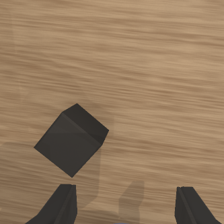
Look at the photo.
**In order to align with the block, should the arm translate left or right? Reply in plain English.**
Looks like left.

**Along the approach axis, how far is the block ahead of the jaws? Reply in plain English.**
The block: 2 centimeters.

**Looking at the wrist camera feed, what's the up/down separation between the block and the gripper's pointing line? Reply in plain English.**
Shift 2 centimeters up to line up.

